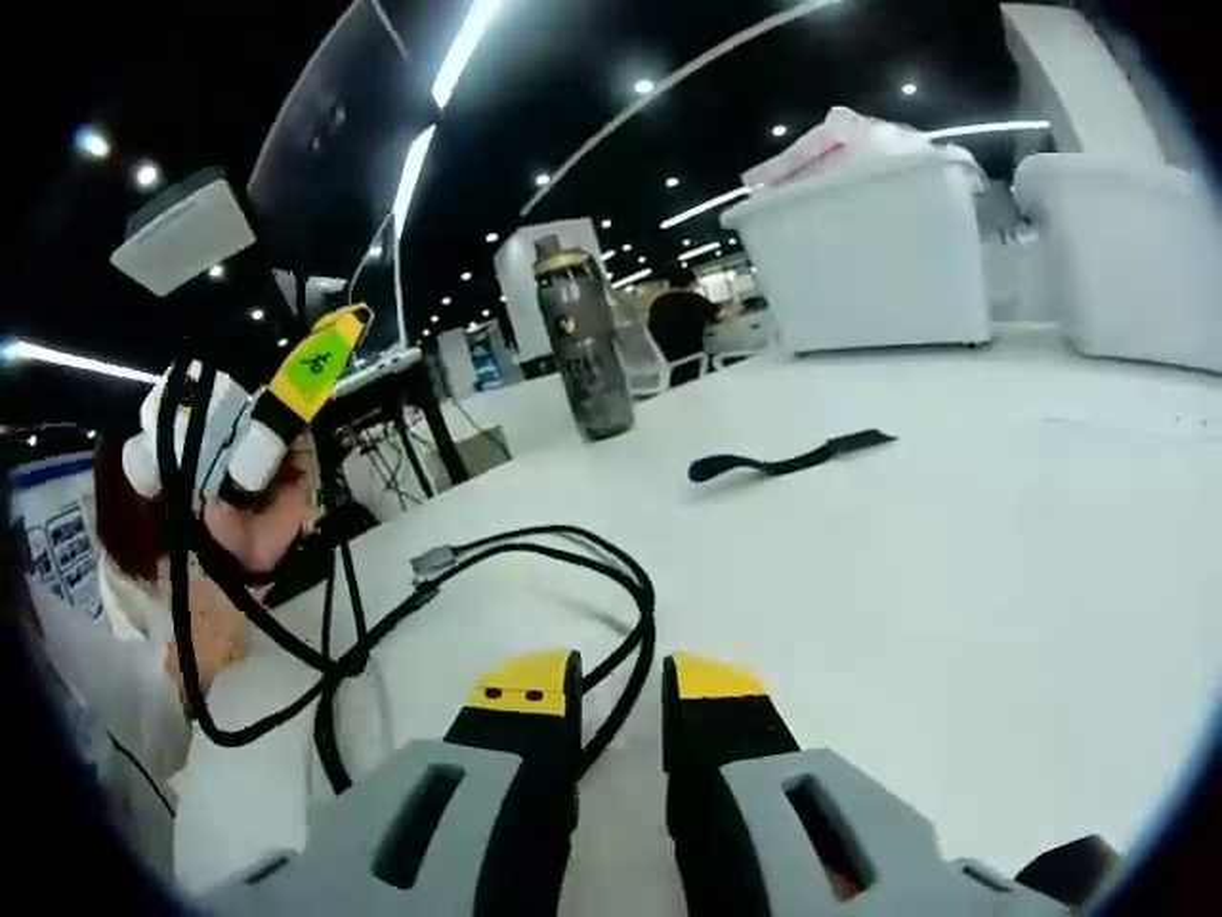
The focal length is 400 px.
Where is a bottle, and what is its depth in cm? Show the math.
Pixel: (575, 304)
Edges: (552, 344), (613, 327)
Span in pixels = √((613 − 552)² + (344 − 327)²) = 63 px
Real span ≈ 7.0 cm
Depth = focal length × real span ÷ span in pixels = 400 × 7.0 ÷ 63 = 44.4 cm
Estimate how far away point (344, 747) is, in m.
0.100
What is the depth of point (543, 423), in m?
2.026
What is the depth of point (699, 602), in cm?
15.0
